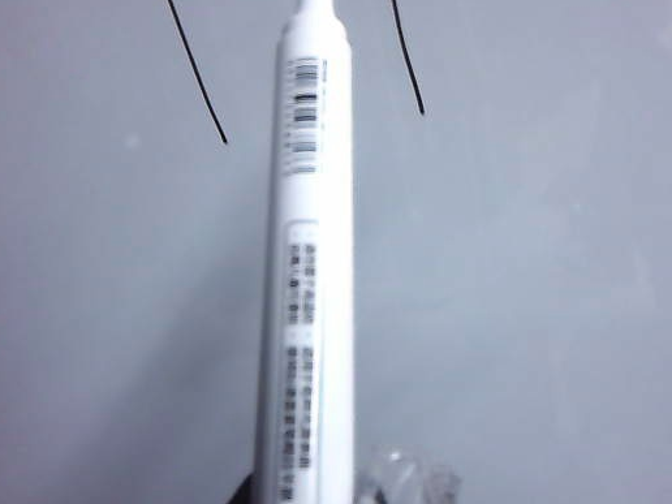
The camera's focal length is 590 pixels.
Looking at the spot at (x=35, y=3) and the spot at (x=315, y=210), what sits nearer the lens is the spot at (x=315, y=210).
Out of the spot at (x=293, y=404) and the spot at (x=318, y=74), the one further from the camera is the spot at (x=318, y=74).
Going straight from the spot at (x=70, y=68) to the spot at (x=318, y=74) covers 20.2 cm.
Checking the spot at (x=288, y=302) against the spot at (x=70, y=68), the one with less depth is the spot at (x=288, y=302).
As the crow flies, the spot at (x=311, y=190) to the spot at (x=288, y=302) is 2.0 cm.
Measured from the camera, the spot at (x=311, y=190) is 9.9 cm away.
The 3D distance between the spot at (x=293, y=404) and the spot at (x=35, y=3) comes to 24.8 cm.
